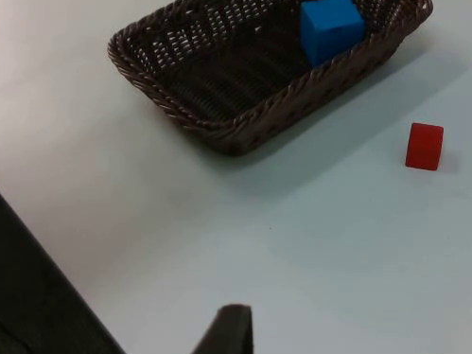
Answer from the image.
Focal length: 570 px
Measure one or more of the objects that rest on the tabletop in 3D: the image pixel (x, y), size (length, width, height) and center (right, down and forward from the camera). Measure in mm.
- red cube: [424, 150], [28, 27, 31], [167, -25, 506] mm

